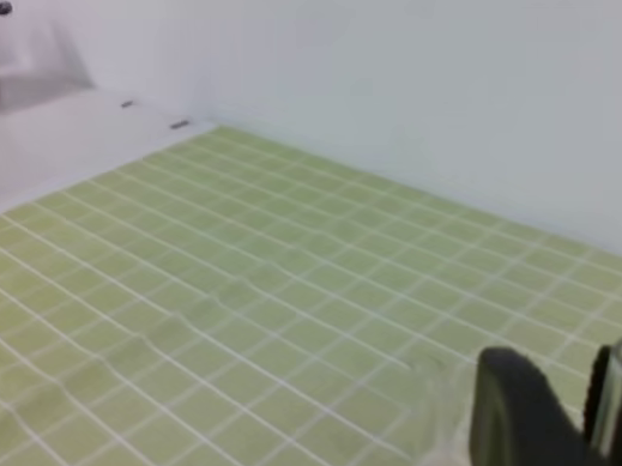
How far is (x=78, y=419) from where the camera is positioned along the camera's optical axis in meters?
0.53

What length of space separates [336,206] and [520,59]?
241 millimetres

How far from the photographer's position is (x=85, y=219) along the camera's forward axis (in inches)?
31.56

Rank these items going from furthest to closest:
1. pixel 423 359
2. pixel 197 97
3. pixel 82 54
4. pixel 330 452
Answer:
pixel 82 54, pixel 197 97, pixel 423 359, pixel 330 452

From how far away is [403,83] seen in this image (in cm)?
80.6

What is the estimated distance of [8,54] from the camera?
1403 mm

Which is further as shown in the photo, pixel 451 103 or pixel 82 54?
pixel 82 54

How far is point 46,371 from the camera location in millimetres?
573

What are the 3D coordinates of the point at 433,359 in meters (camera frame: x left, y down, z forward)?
(-0.096, 0.100, 0.579)

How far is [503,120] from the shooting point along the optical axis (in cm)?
74.3

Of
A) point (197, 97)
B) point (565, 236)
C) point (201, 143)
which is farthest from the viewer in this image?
point (197, 97)

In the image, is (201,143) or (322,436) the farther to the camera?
(201,143)

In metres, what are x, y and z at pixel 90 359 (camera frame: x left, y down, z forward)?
(0.179, 0.103, 0.585)

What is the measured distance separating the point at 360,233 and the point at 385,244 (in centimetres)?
3.4

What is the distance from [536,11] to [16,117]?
2.578 feet

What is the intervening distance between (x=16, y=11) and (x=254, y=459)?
111.5cm

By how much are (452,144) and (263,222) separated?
22.0 centimetres

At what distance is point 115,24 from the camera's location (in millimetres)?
1129

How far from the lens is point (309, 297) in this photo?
25.89 inches

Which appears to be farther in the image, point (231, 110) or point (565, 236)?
point (231, 110)

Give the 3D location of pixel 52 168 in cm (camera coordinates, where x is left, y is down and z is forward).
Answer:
(33.6, -8.4, 94.0)

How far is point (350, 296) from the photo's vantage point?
658 mm

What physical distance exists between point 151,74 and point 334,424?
2.479 feet
